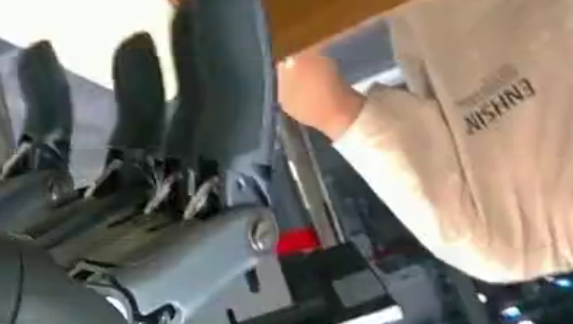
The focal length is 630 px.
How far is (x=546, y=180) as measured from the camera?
70.9 cm

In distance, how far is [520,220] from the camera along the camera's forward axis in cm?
71.4

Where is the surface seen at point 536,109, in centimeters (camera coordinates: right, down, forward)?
(27.0, -6.0, 71.6)

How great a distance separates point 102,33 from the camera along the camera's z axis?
0.446 metres

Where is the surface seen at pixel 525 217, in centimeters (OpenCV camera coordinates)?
(25.4, 5.8, 71.3)

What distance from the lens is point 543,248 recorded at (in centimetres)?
71.5

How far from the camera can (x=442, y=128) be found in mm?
742

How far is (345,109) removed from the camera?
2.345ft

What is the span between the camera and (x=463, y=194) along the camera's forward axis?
72.8cm

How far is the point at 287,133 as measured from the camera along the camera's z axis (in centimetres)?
141.1

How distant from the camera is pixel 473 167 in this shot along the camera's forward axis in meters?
0.728
